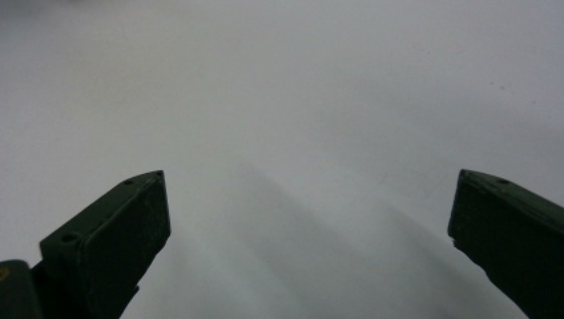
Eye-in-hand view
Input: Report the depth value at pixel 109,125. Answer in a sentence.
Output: The estimated depth of pixel 109,125 from the camera is 0.172m.
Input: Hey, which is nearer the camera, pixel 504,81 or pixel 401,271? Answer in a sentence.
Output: Of pixel 504,81 and pixel 401,271, the camera is closer to pixel 401,271.
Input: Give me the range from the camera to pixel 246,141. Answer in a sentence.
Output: The camera's distance to pixel 246,141 comes out to 0.151m.
